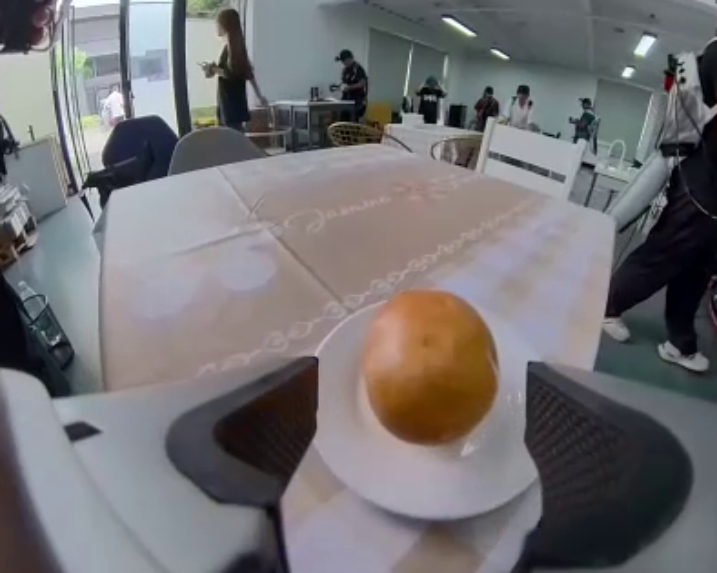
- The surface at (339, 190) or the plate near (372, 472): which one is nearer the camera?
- the plate near (372, 472)
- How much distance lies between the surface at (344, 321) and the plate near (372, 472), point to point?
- 105 mm
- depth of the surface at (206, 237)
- 326 mm
